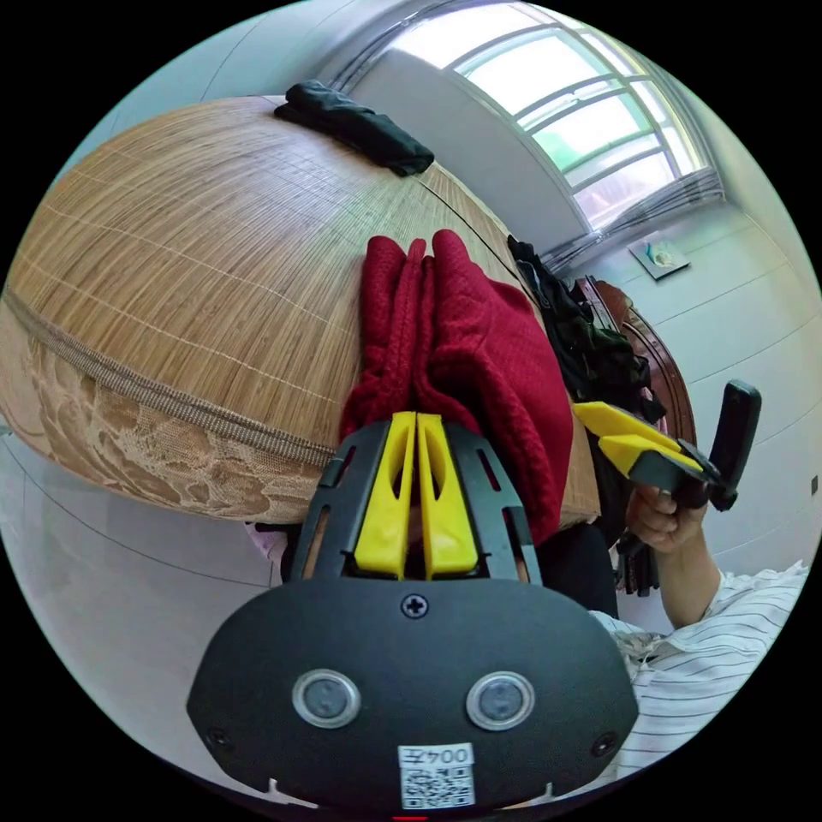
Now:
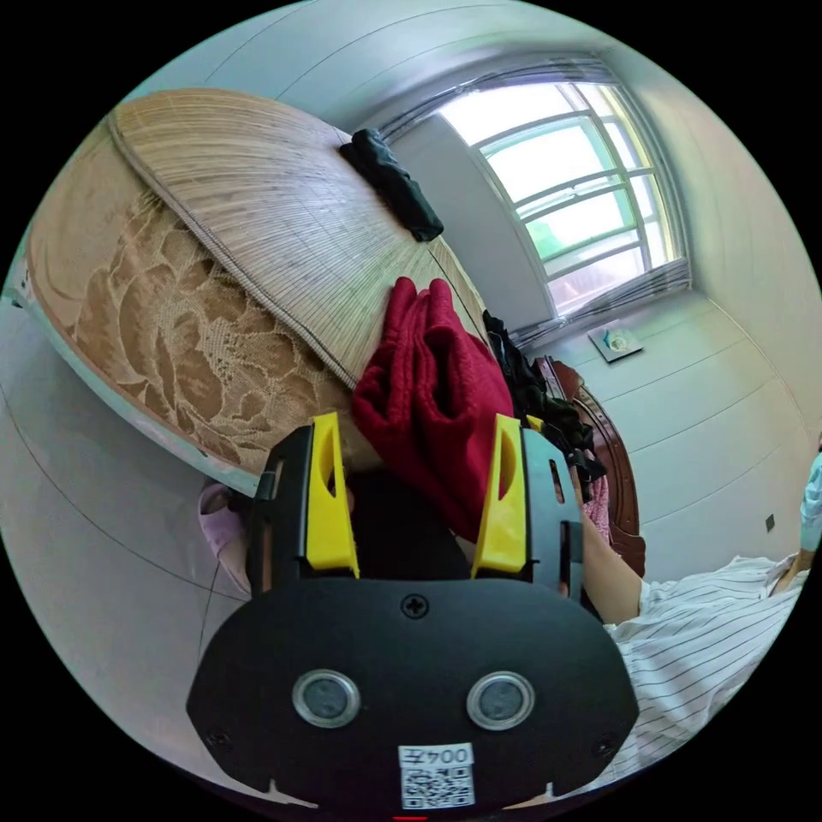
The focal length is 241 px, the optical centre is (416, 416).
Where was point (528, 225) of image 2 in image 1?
[536, 136]
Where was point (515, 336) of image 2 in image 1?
[548, 258]
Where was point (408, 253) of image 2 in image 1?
[388, 194]
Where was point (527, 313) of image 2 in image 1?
[557, 231]
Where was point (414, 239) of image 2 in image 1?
[396, 175]
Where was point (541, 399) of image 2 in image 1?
[589, 332]
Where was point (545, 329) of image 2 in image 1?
[580, 246]
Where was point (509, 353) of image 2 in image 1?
[545, 282]
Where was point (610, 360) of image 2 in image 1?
[657, 276]
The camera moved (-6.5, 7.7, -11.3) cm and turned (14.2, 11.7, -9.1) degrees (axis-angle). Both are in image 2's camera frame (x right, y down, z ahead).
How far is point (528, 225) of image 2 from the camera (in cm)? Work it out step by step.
In image 1: (536, 136)
Lens distortion: too large to triangulate
Estimated depth ≈ 213.0 cm
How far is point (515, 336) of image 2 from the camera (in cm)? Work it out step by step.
In image 1: (548, 258)
Lens distortion: too large to triangulate
Estimated depth ≈ 308.4 cm
